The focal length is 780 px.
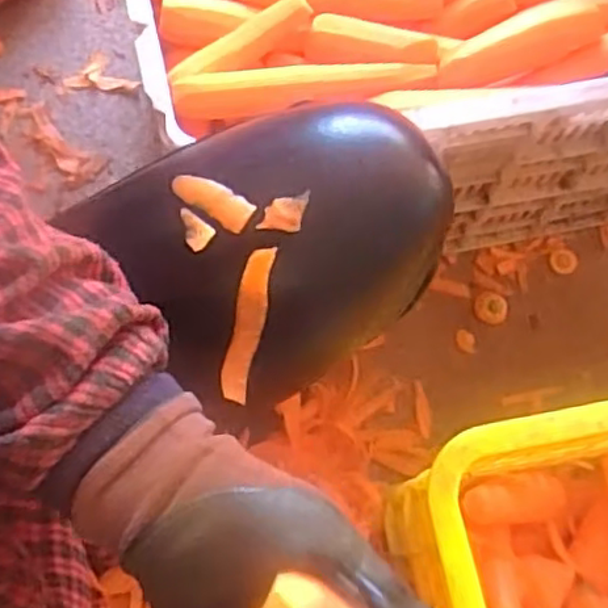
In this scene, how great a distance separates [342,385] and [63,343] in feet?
1.701

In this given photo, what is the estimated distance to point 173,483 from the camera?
31.9 centimetres

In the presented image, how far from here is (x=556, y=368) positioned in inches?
33.01

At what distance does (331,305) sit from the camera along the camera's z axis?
1.409 ft

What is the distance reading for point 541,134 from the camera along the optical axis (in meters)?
0.662

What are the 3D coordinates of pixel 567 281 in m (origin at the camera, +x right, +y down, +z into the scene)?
(0.291, -0.027, 0.875)

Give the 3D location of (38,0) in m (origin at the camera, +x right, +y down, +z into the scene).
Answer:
(-0.334, -0.382, 0.933)

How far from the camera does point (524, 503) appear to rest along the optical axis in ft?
2.165

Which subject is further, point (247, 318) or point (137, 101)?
point (137, 101)

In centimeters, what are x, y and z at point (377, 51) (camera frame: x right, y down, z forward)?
(6.3, -21.9, 65.9)

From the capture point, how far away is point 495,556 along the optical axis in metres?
0.654

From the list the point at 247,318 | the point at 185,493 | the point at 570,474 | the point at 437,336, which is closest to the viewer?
the point at 185,493

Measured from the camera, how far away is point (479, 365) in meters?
0.834

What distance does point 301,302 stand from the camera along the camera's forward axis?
0.423 metres

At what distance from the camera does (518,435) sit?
0.510 meters

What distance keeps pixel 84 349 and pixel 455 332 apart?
58.8 centimetres

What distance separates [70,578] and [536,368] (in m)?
0.573

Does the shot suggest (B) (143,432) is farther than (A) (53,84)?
No

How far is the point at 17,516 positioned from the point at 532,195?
57.3 centimetres

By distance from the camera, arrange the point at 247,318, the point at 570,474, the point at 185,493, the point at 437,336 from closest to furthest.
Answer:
the point at 185,493
the point at 247,318
the point at 570,474
the point at 437,336

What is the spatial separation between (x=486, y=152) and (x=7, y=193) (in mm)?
452

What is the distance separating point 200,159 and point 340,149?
0.269 ft

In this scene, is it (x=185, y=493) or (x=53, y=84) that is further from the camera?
(x=53, y=84)
